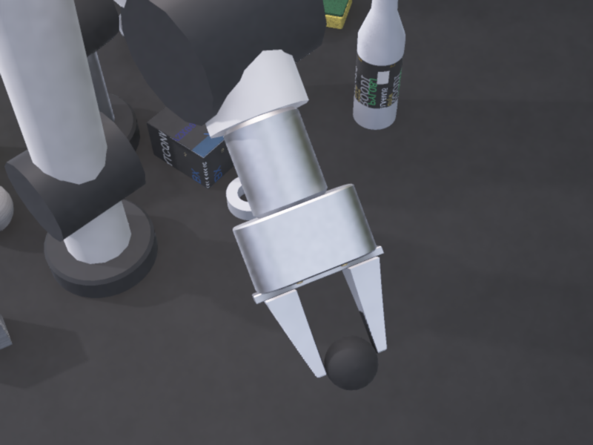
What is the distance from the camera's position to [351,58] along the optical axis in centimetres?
117.1

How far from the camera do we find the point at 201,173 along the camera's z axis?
1004 millimetres

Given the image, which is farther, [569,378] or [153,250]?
[153,250]

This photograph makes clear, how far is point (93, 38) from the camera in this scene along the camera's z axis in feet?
2.969

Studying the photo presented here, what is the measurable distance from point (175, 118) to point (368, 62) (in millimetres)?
257

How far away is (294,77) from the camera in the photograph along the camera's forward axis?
0.549 meters

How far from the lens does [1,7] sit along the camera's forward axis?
601 millimetres

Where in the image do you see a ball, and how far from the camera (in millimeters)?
(350, 363), 559 millimeters

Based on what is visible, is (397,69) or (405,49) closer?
(397,69)

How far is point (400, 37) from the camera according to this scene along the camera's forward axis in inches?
38.32

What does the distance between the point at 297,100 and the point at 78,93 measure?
0.844ft

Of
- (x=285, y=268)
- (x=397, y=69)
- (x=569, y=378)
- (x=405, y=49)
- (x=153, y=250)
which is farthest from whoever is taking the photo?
(x=405, y=49)

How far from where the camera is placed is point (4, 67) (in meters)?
0.665

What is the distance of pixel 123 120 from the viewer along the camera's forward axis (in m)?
1.049

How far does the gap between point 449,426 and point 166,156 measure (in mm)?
496

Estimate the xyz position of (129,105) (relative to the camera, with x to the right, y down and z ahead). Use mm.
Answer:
(-227, -159, 1068)

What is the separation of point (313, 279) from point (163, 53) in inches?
7.47

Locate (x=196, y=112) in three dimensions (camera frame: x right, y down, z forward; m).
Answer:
(-0.070, -0.077, 0.549)
